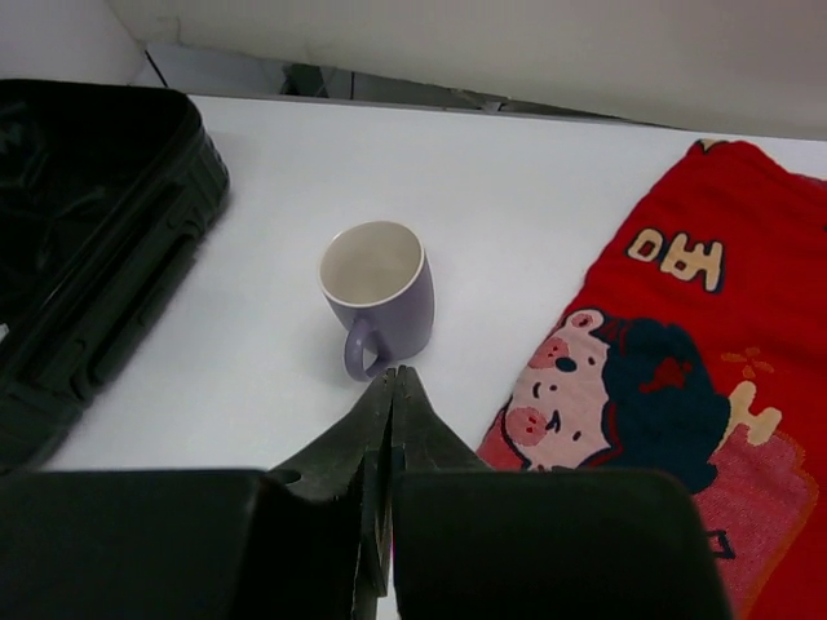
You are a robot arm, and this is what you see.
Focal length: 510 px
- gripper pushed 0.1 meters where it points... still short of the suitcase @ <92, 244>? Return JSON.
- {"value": true}
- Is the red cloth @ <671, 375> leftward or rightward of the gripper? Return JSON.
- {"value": "right"}
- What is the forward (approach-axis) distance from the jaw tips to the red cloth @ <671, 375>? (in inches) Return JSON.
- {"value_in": 5}
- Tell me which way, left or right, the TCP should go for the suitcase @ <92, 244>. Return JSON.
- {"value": "left"}
